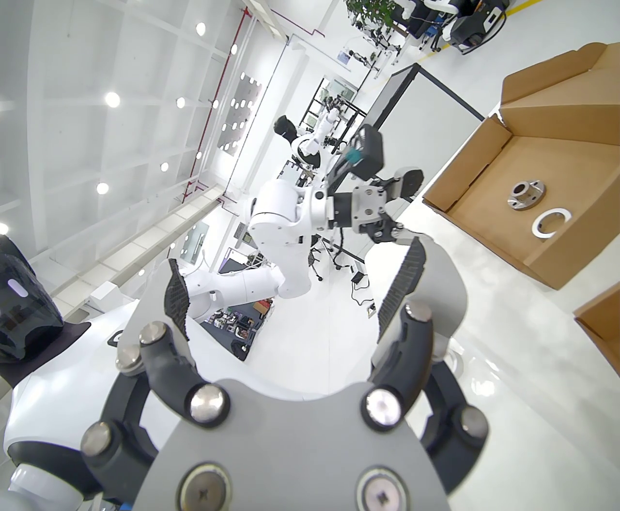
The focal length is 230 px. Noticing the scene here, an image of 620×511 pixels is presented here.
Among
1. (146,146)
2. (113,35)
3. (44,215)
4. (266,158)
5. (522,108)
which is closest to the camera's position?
(522,108)

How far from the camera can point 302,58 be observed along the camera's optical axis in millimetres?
5277

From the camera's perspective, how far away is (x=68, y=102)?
9.463 ft

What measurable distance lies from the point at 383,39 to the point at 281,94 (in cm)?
252.5

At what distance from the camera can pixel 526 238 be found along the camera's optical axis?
12.91 inches

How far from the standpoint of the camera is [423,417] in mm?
340

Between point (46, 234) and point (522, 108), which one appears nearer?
point (522, 108)

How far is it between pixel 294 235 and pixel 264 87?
6623 mm

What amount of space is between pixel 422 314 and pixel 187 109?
641.4 cm

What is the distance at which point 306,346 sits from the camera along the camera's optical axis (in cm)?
272.5

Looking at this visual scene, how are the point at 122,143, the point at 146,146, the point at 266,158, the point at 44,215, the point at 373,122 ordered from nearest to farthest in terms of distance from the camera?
the point at 373,122
the point at 44,215
the point at 122,143
the point at 146,146
the point at 266,158

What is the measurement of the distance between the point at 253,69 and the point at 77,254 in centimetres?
559.3

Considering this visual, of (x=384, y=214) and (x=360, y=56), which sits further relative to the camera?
(x=360, y=56)

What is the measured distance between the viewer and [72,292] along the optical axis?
419.2 centimetres

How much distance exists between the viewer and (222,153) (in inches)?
245.14

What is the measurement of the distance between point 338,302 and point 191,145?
5.604 m

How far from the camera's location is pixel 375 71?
4.723m

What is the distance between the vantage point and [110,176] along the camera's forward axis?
419.2cm

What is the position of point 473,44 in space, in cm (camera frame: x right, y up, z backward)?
(193.7, 220.7, -227.1)

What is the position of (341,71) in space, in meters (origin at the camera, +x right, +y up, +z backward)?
(1.017, 3.990, -5.095)

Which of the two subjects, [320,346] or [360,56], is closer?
[320,346]

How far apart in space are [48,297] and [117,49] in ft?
14.747

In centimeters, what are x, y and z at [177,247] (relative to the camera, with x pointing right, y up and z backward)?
(-324.9, -1.5, -631.8)
